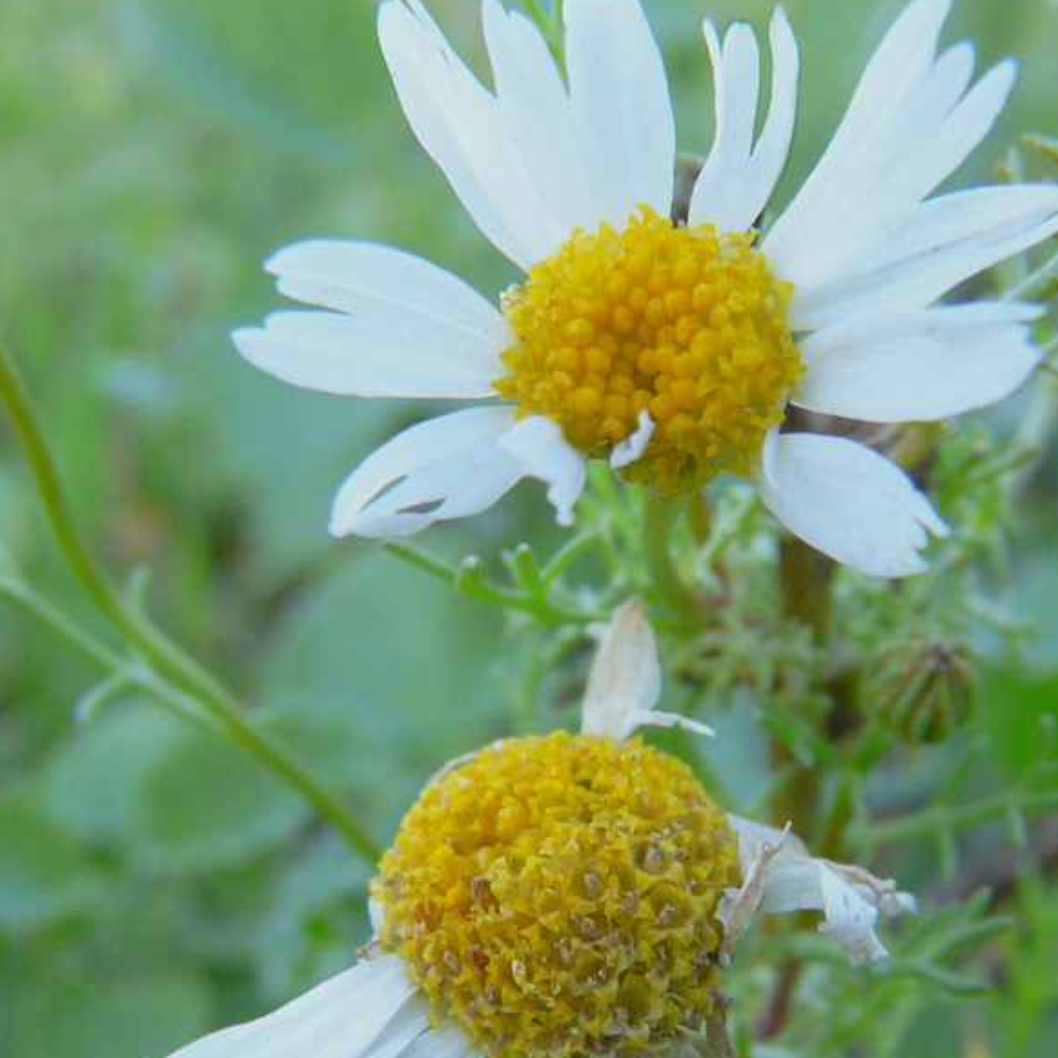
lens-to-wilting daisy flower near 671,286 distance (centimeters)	7.9
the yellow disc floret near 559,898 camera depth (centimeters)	7.9
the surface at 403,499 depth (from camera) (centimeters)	7.9
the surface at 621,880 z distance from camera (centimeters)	7.9
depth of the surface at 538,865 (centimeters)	7.9
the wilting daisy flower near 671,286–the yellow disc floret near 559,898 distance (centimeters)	2.0
